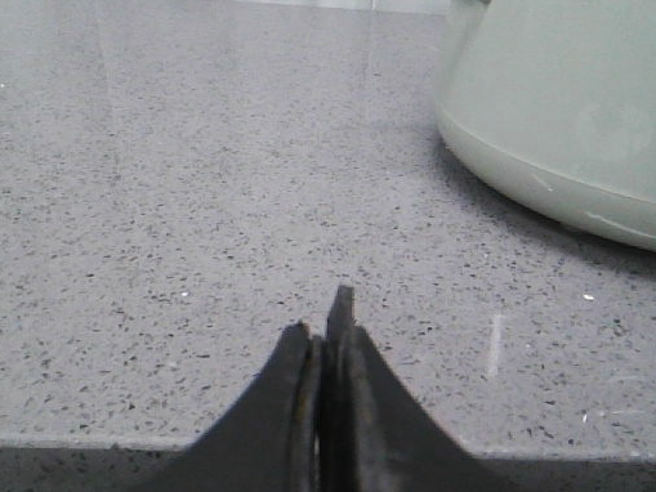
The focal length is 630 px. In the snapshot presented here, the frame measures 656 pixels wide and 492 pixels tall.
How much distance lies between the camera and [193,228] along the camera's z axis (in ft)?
0.930

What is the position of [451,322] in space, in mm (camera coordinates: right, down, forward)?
(46, 28, 236)

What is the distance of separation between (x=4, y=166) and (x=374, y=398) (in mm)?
298

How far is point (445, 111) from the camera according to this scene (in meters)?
0.322

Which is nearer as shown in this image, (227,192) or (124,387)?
(124,387)

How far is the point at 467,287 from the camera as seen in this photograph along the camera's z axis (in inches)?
10.09

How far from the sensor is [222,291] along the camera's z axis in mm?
244

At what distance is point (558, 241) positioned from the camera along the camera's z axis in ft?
0.960

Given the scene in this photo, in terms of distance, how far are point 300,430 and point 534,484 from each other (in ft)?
0.397

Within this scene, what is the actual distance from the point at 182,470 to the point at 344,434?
3.2 cm

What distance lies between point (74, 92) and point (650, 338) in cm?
37.8

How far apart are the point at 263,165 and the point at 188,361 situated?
15.9cm

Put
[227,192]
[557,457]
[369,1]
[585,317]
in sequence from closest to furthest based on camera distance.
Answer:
[557,457] → [585,317] → [227,192] → [369,1]

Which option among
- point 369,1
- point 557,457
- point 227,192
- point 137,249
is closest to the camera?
point 557,457

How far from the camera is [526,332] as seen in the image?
0.765 feet

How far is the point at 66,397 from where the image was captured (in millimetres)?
194

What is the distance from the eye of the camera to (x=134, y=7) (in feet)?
2.224

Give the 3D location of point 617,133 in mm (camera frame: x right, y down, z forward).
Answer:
(113, -44, 245)

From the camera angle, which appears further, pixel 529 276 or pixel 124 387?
pixel 529 276

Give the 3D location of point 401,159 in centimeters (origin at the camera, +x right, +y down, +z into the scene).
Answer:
(4.3, -5.1, 36.7)

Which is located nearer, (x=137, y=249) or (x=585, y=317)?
(x=585, y=317)

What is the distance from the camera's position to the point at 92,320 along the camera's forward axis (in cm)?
22.6

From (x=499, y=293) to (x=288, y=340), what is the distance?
0.157m
